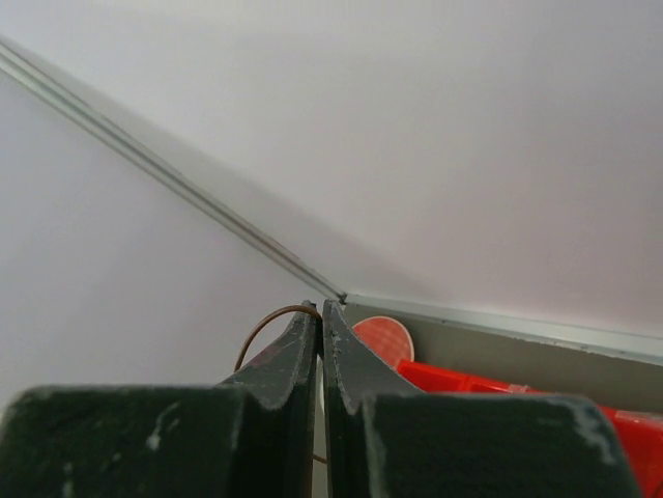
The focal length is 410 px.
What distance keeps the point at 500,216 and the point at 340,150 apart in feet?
0.607

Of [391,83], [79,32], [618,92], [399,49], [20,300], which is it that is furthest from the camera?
[20,300]

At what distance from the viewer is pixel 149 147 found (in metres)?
0.738

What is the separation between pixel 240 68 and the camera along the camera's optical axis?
0.408m

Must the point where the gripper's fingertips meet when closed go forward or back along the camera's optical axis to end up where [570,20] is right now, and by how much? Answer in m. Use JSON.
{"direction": "forward", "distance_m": 0.077}

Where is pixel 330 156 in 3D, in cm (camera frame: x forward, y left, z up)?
(47.2, 0.1, 11.2)

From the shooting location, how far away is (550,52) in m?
0.247

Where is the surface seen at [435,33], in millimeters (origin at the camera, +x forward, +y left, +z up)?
(273, -71, 148)

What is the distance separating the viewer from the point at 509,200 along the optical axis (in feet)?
1.277

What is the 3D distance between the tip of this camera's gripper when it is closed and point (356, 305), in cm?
77.2

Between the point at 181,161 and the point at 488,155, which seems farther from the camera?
the point at 181,161

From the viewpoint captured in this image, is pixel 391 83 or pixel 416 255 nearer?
pixel 391 83

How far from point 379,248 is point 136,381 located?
0.508 meters

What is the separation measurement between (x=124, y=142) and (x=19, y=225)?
0.214 m

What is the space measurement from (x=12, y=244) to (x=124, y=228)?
16.3 cm

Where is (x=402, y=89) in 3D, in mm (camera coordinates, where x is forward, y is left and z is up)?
(331, -58, 133)

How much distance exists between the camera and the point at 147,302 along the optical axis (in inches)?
29.52

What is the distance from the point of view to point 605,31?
223mm

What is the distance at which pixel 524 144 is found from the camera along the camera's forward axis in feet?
1.051

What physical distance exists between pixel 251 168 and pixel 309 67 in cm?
26.9

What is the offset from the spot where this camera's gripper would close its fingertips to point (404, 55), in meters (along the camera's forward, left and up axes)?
(0.152, -0.058, 0.167)

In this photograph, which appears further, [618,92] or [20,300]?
[20,300]

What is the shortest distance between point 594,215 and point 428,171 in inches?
5.99

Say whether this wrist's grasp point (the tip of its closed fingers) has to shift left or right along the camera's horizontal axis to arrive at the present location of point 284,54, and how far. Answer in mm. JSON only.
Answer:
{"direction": "left", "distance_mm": 38}

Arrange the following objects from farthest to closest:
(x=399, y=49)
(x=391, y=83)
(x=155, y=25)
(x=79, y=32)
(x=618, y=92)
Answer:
1. (x=79, y=32)
2. (x=155, y=25)
3. (x=391, y=83)
4. (x=399, y=49)
5. (x=618, y=92)

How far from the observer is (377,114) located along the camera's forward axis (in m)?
0.371

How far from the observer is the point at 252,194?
2.295 feet
